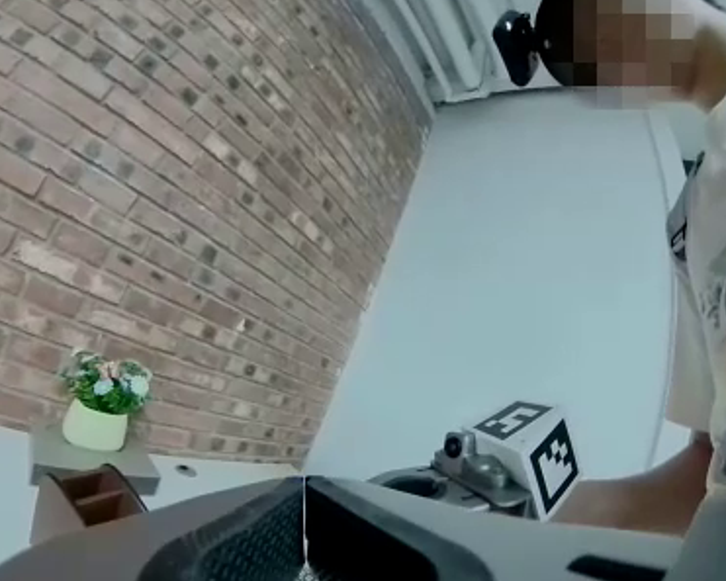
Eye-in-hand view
Q: What distance is the surface at (110, 493) from the camera at?
a: 22.5 centimetres
b: 15.4 centimetres
A: a
Q: I wonder if the surface at (128, 286) is further away from the camera than the surface at (364, 259).
a: No
b: Yes
A: a
Q: How far away does the surface at (57, 403) sit from the point where this was shot?
a: 69.3 centimetres
b: 10.2 centimetres
c: 19.4 centimetres
d: 36.7 centimetres
A: d
Q: What's the camera's distance to the surface at (145, 249)?
a: 110.4 centimetres
b: 52.4 centimetres
A: b
Q: Distance from the surface at (419, 335) to the surface at (511, 319)?
a: 31.9 centimetres
b: 58.0 centimetres
c: 17.6 centimetres
d: 9.7 centimetres
A: a
Q: How far apart are the surface at (110, 493) and the surface at (57, 403) in real space, point to point?
a: 33.2 centimetres
b: 63.2 centimetres
A: a
Q: Camera-to-surface at (511, 319) range?
a: 171.9 centimetres
b: 96.1 centimetres
A: b
Q: Distance of the surface at (419, 335) from the lens?
a: 51.0 centimetres
b: 108.3 centimetres
c: 74.3 centimetres
A: b
